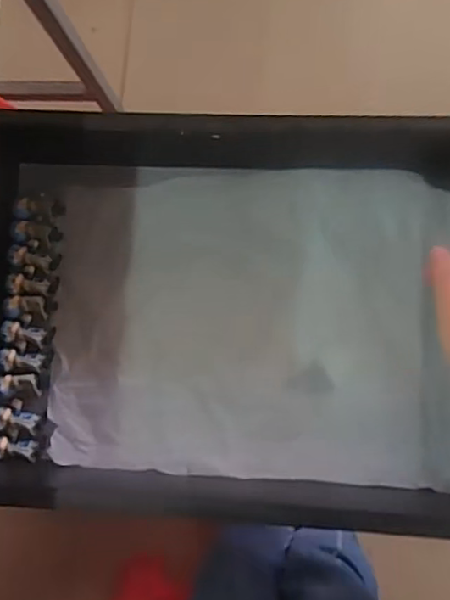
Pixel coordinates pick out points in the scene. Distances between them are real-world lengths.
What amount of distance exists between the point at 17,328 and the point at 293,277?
0.335m

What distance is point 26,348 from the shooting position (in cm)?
71.0

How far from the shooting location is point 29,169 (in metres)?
0.743

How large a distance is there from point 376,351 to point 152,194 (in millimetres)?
329

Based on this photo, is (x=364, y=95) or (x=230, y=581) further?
(x=364, y=95)

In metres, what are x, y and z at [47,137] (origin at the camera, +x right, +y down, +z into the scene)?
(-0.225, -0.206, 0.742)

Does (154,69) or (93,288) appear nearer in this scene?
(93,288)

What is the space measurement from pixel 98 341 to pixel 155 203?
0.182m

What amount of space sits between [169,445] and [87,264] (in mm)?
241

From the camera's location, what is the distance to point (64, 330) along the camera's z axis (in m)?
0.730

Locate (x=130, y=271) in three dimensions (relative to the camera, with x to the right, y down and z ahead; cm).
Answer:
(-11.6, -3.5, 73.0)

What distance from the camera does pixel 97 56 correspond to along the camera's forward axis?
129.0 centimetres

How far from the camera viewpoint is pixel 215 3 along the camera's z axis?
1293 millimetres

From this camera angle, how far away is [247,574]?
0.752 m

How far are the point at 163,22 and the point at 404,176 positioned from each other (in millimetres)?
842

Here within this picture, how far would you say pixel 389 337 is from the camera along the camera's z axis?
2.348 ft

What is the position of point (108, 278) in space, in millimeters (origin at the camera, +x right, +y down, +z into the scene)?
(-144, -27, 733)

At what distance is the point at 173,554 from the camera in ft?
3.504

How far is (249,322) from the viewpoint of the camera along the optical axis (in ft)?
2.310

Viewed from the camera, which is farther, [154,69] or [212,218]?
[154,69]

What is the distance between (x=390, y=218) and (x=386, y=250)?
3.9 centimetres
